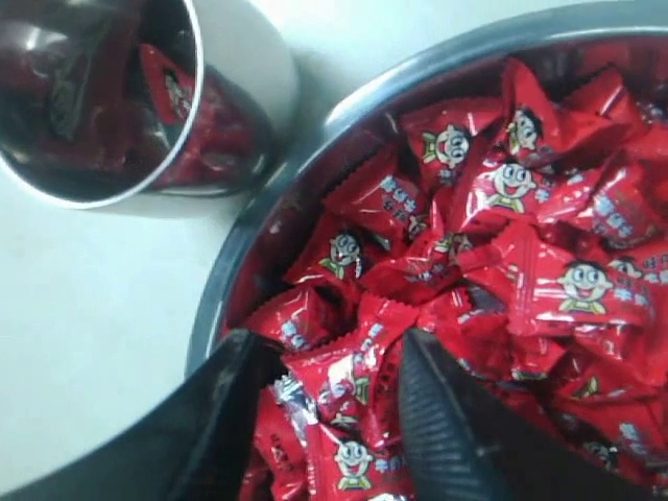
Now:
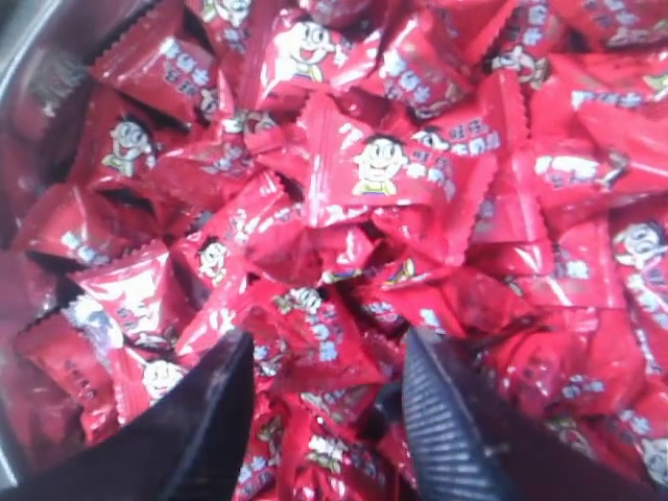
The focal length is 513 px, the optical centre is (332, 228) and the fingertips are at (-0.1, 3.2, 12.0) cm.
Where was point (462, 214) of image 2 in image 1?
[663, 338]
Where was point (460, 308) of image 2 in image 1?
[664, 425]
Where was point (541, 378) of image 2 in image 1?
out of view
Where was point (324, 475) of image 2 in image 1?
out of view
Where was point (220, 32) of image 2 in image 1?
[436, 172]
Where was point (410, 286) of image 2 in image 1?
[612, 401]
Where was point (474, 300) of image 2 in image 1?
out of view
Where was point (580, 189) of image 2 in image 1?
out of view
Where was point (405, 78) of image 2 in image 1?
[612, 218]
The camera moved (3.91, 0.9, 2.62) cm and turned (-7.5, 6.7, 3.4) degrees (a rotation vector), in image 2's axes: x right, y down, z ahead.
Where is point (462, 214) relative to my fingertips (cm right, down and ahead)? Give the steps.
Same point in image 1: (663, 338)
Lens distortion: small
With the camera's turn undone = (663, 338) rotated by (7.5, -6.7, -3.4) degrees = (583, 248)
Disparity in x = 583 - 462 = 121 px
Pixels from centre = 583 - 332 = 251 px
Depth = (focal length * move right - pixels from centre * move ahead) / disparity = (513 * 3.91 - 251 * 2.62) / 121 = (2005.83 - 657.62) / 121 = 1348.21 / 121 = 11.1 cm
Right of the camera = (x - centre x) * depth / focal length = (462 - 332) * 11.1 / 513 = 2.8 cm
Down from the camera = (y - centre y) * depth / focal length = (214 - 228) * 11.1 / 513 = -0.3 cm
Offset = (right, down, depth) - fingertips = (2.8, -0.3, 11.1) - (-0.1, 3.2, 12.0) = (2.9, -3.5, -0.9) cm
Between the fingers? no
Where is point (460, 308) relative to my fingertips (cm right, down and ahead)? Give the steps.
Same point in image 1: (664, 425)
Lens distortion: small
With the camera's turn undone = (664, 425) rotated by (7.5, -6.7, -3.4) degrees = (582, 325)
Disparity in x = 582 - 460 = 122 px
Pixels from centre = 582 - 332 = 250 px
Depth = (focal length * move right - pixels from centre * move ahead) / disparity = (513 * 3.91 - 250 * 2.62) / 122 = (2005.83 - 655) / 122 = 1350.83 / 122 = 11.1 cm
Right of the camera = (x - centre x) * depth / focal length = (460 - 332) * 11.1 / 513 = 2.8 cm
Down from the camera = (y - centre y) * depth / focal length = (308 - 228) * 11.1 / 513 = 1.7 cm
Offset = (right, down, depth) - fingertips = (2.8, 1.7, 11.1) - (-0.1, 3.2, 12.0) = (2.9, -1.5, -0.9) cm
Between the fingers? maybe
